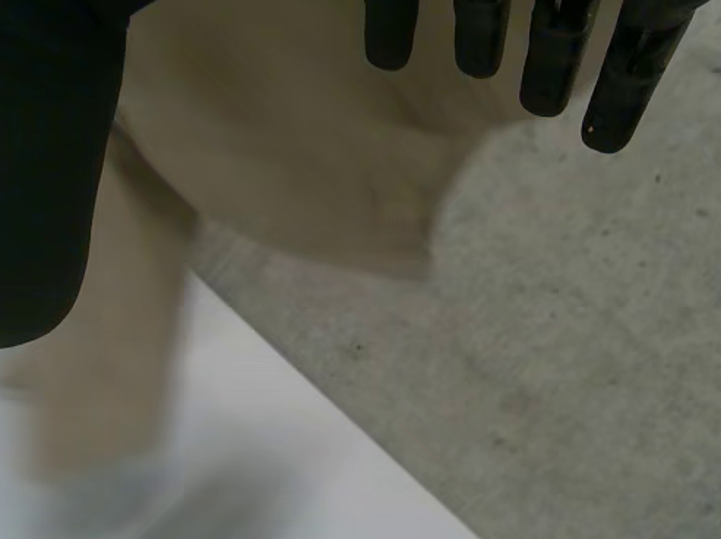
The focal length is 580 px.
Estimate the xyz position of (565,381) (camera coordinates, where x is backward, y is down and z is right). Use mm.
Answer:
(-652, 128, 233)

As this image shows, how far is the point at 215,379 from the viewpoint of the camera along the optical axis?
600mm

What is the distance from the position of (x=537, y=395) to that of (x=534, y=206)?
217mm

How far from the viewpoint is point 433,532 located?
64.1 cm

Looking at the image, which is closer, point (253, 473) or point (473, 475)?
point (253, 473)

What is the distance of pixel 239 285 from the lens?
758mm

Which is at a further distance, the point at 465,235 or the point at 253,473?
the point at 465,235

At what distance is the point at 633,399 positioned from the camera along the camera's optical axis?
0.632 meters

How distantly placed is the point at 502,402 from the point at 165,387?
37.6cm

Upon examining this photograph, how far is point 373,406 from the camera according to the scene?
71.7 cm

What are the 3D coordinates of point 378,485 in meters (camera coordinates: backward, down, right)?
(-0.646, 0.245, 0.020)

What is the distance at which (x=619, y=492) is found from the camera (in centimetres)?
64.4

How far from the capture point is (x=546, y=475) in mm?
665

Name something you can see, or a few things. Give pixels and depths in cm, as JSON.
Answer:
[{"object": "grey floor", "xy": [635, 417], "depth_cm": 63.3}]

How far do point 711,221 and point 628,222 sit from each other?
0.267 ft

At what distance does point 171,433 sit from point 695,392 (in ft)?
1.773

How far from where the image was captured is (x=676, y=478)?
0.626 metres
